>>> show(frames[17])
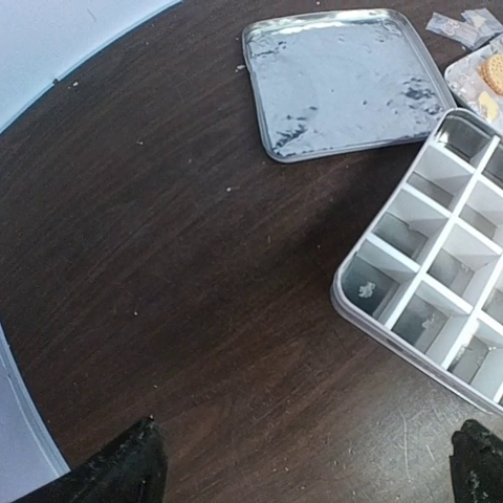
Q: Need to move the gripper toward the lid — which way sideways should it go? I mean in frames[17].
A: right
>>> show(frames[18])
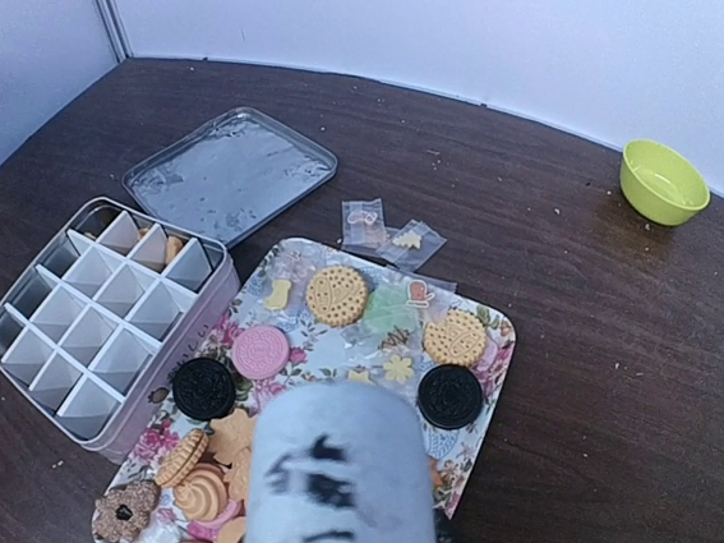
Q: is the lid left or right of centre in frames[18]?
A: left
